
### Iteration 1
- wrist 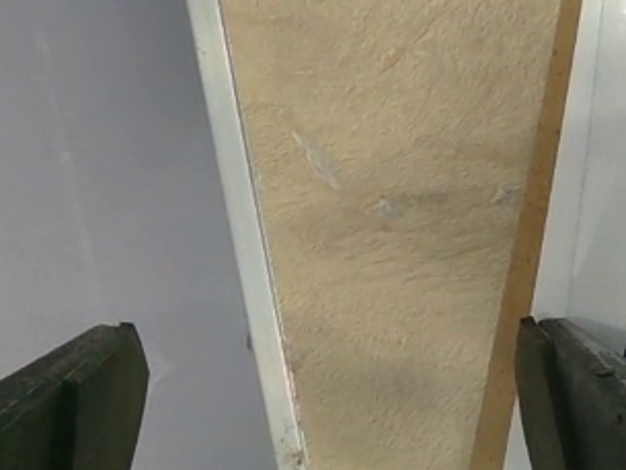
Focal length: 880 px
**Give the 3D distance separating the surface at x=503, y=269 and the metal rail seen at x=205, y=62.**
About 8.3 cm apart.

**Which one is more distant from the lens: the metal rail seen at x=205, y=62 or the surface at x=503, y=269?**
I think the metal rail seen at x=205, y=62.

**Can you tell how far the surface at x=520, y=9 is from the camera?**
Maybe 13.9 cm.


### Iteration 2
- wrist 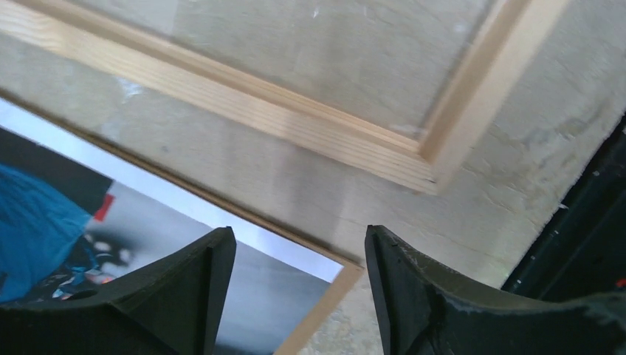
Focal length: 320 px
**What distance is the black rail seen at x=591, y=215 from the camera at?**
I'd estimate 18.0 cm.

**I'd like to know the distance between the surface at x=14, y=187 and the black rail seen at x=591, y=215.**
Best guess: 33.6 cm.

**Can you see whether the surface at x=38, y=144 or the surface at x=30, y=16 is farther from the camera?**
The more distant is the surface at x=38, y=144.

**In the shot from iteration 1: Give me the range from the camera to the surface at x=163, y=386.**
22.1 cm or so.


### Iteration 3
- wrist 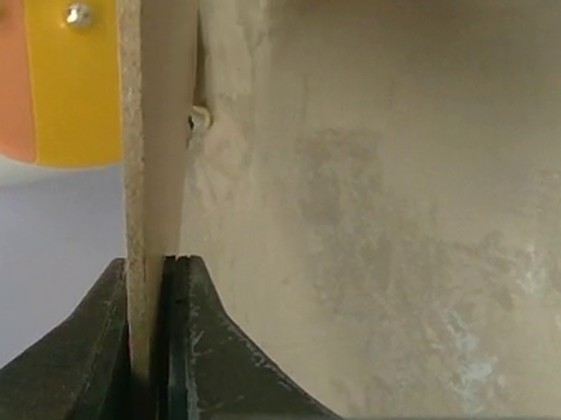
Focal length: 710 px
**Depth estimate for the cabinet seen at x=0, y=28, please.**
Approximately 48.9 cm.

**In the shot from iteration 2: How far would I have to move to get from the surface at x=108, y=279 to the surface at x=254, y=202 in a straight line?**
~12.1 cm

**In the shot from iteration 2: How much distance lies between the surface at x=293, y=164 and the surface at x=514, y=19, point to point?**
About 12.2 cm, straight-line.

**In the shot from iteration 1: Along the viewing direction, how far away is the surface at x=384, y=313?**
17.3 cm, roughly.

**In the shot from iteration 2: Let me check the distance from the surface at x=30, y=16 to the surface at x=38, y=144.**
The distance is about 6.5 cm.

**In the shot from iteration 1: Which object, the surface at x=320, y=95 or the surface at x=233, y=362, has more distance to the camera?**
It's the surface at x=233, y=362.

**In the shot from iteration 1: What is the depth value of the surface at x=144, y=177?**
The surface at x=144, y=177 sits about 21.4 cm away.

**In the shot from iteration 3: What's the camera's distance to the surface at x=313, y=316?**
Depth: 56.4 cm.

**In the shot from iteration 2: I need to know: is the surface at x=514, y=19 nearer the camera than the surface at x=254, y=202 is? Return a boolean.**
true

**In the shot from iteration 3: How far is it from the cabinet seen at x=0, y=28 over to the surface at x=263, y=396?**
Approximately 47.9 cm.

